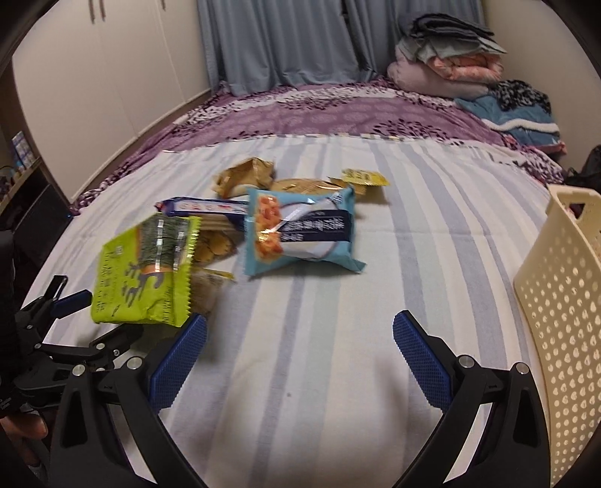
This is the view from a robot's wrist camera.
Seen from the camera, of pixel x=320, y=64 and pixel x=397, y=127 the further one is pixel x=320, y=64.
Of pixel x=442, y=119 and pixel x=310, y=53, the one in front from the camera's view is pixel x=442, y=119.
Of pixel x=201, y=383 and pixel x=175, y=106, the one in front from the camera's view is pixel x=201, y=383.
